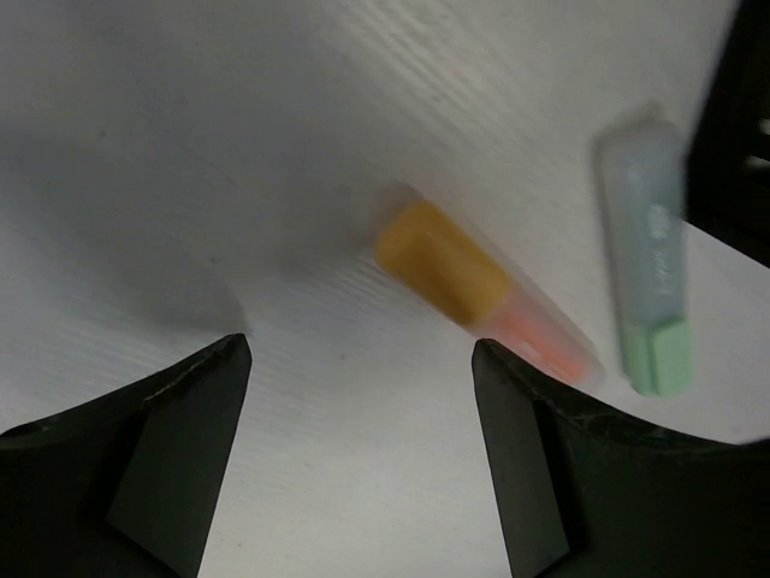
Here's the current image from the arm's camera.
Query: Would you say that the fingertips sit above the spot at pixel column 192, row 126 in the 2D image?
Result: No.
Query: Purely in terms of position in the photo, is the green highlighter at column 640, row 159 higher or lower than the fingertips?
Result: The green highlighter at column 640, row 159 is higher in the photo.
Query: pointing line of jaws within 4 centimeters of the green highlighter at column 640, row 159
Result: No.
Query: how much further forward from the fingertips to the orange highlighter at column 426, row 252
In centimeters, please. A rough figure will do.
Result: About 1 centimeter.
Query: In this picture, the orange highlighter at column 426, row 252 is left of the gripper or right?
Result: Right.
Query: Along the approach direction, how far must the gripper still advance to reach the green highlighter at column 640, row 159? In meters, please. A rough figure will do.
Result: About 0.04 meters.
